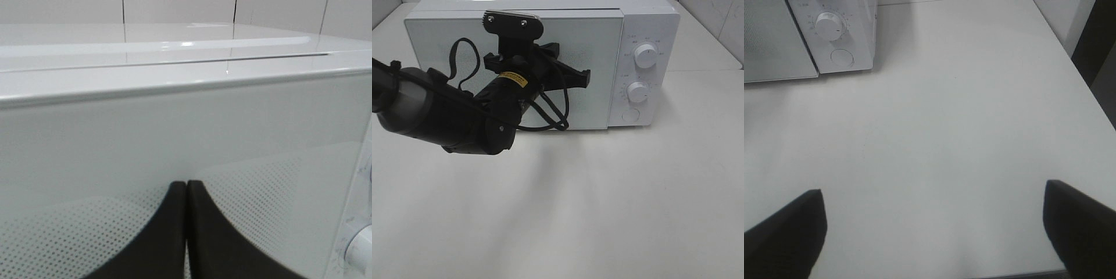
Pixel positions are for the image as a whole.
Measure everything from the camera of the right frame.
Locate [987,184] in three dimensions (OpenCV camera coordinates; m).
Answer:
(0.060, 0.047, 0.374)

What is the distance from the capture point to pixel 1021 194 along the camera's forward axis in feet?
1.194

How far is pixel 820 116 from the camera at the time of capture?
45.7 centimetres

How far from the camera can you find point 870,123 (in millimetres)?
443

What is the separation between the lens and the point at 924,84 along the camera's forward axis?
48.9 cm

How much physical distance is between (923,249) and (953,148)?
12.6 cm

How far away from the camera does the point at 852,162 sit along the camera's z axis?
403mm

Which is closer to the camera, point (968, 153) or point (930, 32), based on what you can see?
point (968, 153)

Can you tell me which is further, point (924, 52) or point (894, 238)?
point (924, 52)

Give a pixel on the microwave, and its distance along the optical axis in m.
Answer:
(855, 34), 0.466 m

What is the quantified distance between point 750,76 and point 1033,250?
0.434 meters

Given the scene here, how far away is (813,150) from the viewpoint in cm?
41.9

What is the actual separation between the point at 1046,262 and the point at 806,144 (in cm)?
29.2

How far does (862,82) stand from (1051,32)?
30.2 cm

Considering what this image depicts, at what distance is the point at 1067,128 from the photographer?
422 mm

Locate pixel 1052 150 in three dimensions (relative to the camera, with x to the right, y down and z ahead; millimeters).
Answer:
(136, 12, 401)

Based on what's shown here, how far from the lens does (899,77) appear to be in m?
0.501
